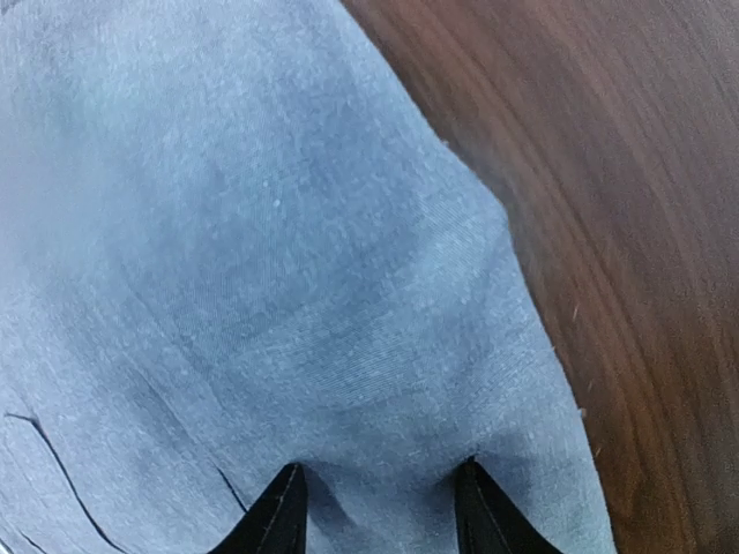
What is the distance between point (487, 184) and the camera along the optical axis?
0.265 ft

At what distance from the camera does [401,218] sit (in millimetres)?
76

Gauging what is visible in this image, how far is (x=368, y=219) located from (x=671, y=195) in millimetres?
80

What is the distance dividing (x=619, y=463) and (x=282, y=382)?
0.098 meters

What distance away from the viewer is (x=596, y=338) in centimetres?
8.6

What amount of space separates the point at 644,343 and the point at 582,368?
2.0cm

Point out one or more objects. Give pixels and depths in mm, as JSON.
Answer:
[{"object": "flat grey cloth", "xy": [289, 231], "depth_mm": 75}]

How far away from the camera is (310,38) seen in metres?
0.072

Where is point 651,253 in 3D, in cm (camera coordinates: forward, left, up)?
(8.3, -7.1, 0.5)

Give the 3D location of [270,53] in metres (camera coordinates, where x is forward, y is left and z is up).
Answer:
(0.072, 0.022, 0.047)

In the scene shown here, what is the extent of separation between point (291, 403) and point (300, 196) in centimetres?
4.4

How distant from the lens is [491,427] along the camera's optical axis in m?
0.083

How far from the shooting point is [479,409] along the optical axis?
0.083 meters

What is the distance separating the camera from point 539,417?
0.275 feet

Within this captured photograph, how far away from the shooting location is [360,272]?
0.077 metres
